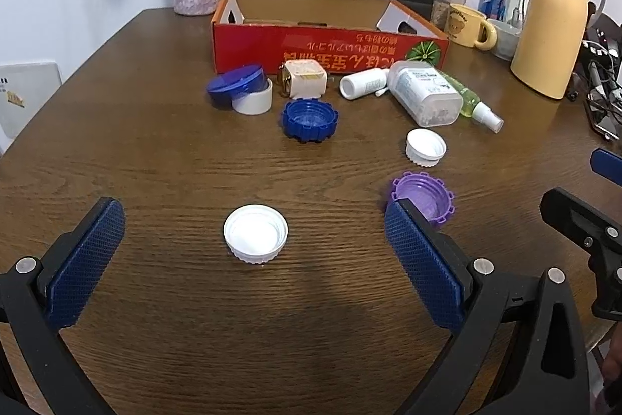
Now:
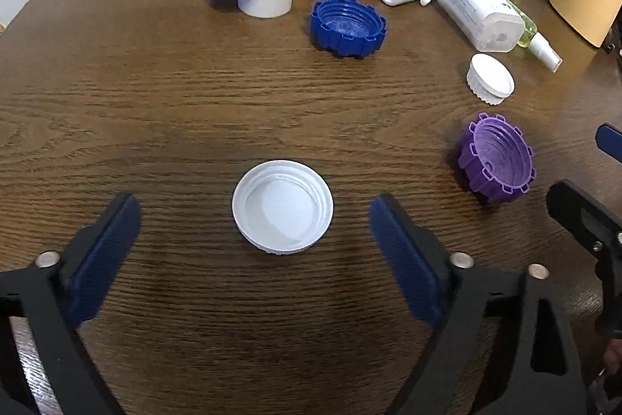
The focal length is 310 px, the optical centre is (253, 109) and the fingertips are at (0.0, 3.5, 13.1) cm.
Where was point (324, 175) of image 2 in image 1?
[285, 217]
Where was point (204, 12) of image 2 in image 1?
[206, 109]
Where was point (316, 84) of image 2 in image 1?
[284, 160]
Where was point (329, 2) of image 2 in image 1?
[297, 102]
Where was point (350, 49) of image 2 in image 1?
[310, 135]
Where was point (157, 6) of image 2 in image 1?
[170, 103]
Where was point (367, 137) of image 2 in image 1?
[319, 194]
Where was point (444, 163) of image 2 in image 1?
[377, 209]
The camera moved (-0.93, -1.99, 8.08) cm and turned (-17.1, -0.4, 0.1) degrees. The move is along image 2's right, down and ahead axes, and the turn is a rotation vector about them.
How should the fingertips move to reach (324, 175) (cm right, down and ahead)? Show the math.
Match in image 1: (285, 217)
Lens distortion: too large to triangulate
Depth by eye ≈ 14.6 cm
Right of the camera = (x - centre x) * depth / focal length = (324 - 253) * 14.6 / 310 = 3.3 cm
Down from the camera = (y - centre y) * depth / focal length = (175 - 109) * 14.6 / 310 = 3.1 cm
Offset = (right, down, depth) - fingertips = (3.3, 3.1, 14.6) - (0.0, 3.5, 13.1) = (3.3, -0.4, 1.5) cm
Between the fingers? no
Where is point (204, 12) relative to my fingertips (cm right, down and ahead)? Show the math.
Match in image 1: (206, 109)
Lens distortion: small
With the camera's turn undone = (206, 109) rotated by (17.1, 0.4, -0.1) degrees = (206, 14)
Parallax in x = 206 - 204 = 2 px, too small to triangulate
Depth by eye ≈ 23.5 cm
Right of the camera ≈ -3.9 cm
Down from the camera ≈ -7.7 cm
Offset = (right, down, depth) - fingertips = (-3.9, -7.7, 23.5) - (0.0, 3.5, 13.1) = (-3.9, -11.2, 10.4) cm
Between the fingers? no
